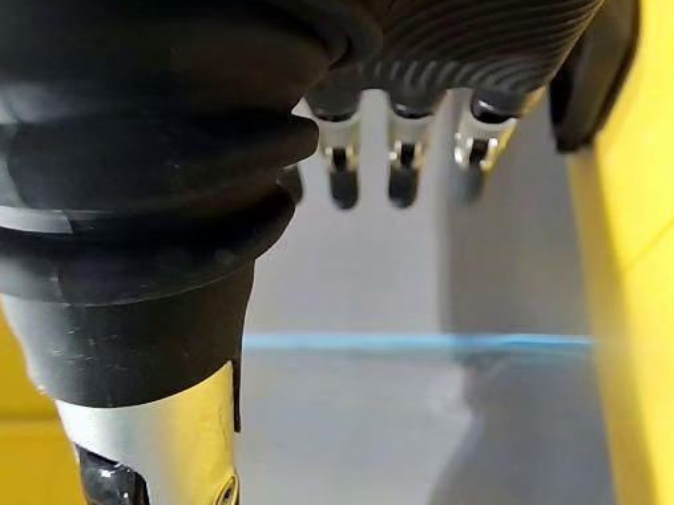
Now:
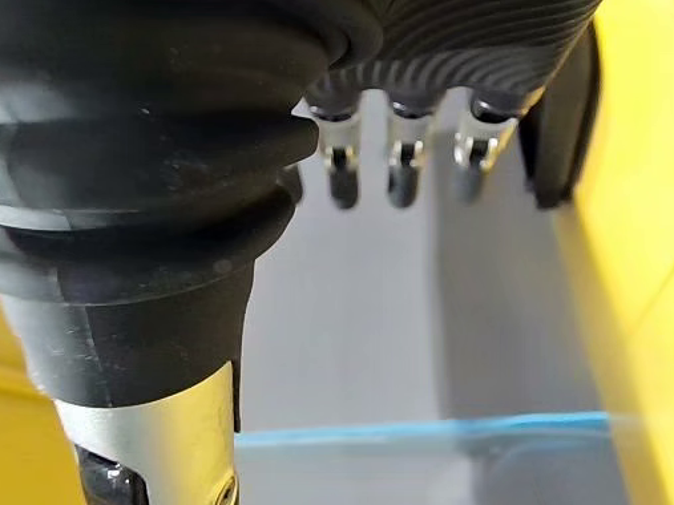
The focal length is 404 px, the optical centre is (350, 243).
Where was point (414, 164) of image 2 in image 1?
on the gripper
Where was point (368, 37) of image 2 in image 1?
on the gripper
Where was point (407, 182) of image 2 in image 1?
on the gripper
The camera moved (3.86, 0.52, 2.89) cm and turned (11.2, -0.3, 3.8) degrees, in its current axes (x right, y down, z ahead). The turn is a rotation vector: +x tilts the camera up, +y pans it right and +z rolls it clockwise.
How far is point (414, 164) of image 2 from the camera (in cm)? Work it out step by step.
Same point in image 1: it moves with the camera, so can't triangulate
Depth by eye ≈ 17.7 cm
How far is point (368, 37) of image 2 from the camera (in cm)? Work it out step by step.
Same point in image 1: it moves with the camera, so can't triangulate
Depth by eye ≈ 6.6 cm
